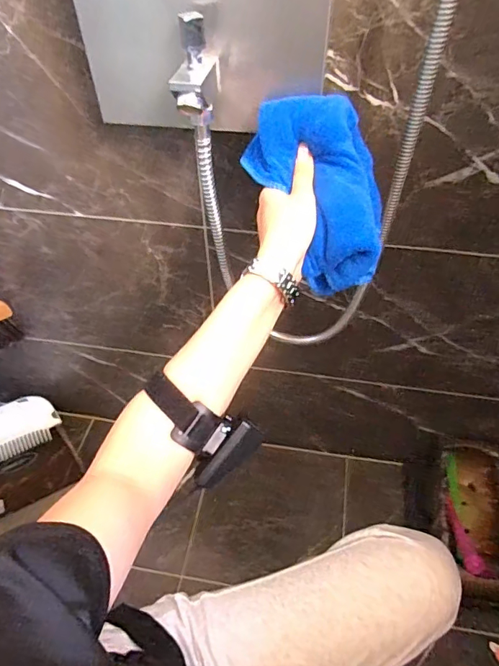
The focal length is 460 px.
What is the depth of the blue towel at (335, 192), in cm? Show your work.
Edge pixels: (284, 97), (351, 288)
True span ≈ 17.9 cm
Apparent span = √((351 - 284)² + (288 - 97)²) = 202 px
Depth = focal length · true span / apparent span = 460 · 17.9 / 202 = 40.8 cm
